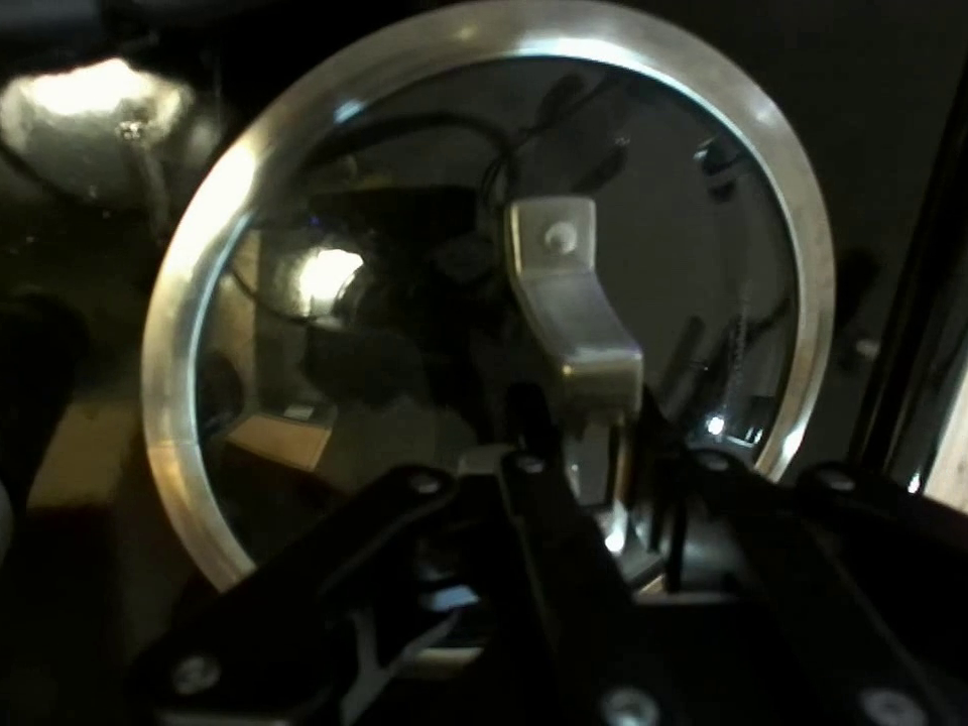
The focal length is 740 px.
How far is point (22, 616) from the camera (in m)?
0.199
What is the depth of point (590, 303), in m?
0.156
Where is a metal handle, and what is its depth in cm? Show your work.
Pixel: (568, 313)
Endpoints: (540, 198), (629, 495)
Size in pixels = sqrt((629 - 540)^2 + (495 - 198)^2) = 310 px
Real size ≈ 6.6 cm
Depth = focal length * real size / size in pixels = 740 * 6.6 / 310 = 15.8 cm
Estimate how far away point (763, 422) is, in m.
0.204
